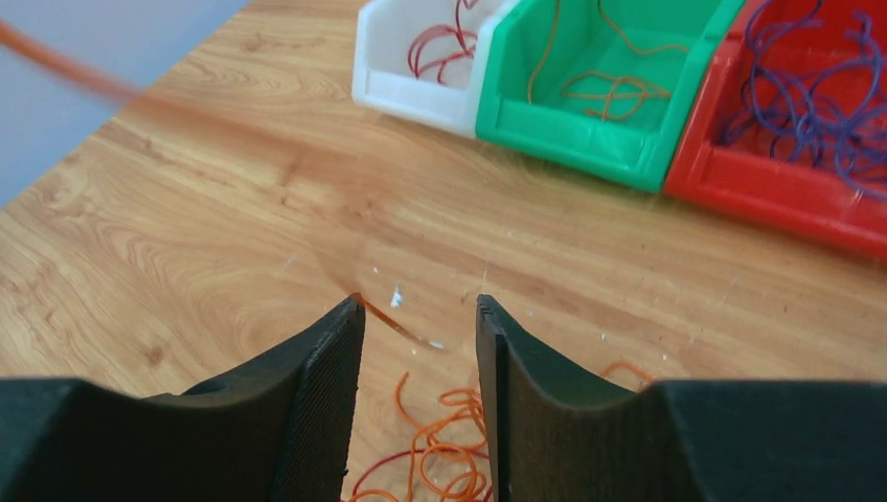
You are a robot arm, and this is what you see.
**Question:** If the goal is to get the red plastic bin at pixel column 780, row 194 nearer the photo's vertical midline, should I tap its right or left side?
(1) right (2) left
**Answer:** (1) right

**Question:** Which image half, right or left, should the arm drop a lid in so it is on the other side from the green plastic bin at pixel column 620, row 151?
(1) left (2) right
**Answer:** (1) left

